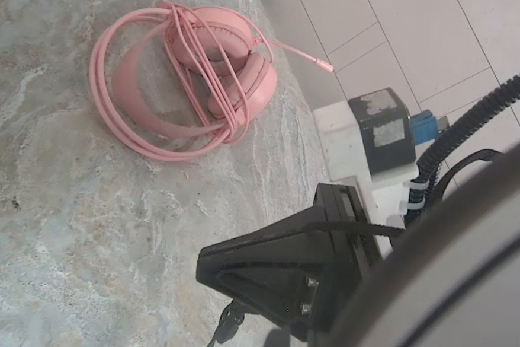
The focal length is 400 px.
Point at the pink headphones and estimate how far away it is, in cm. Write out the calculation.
Location: (213, 37)
Endpoints: (153, 8), (245, 131)
Apparent span = √((245 - 153)² + (131 - 8)²) = 154 px
Physical span ≈ 18.2 cm
Depth = focal length · physical span / apparent span = 400 · 18.2 / 154 = 47.3 cm
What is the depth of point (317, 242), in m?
0.22
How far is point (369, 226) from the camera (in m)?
0.23
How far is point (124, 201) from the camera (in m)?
0.41
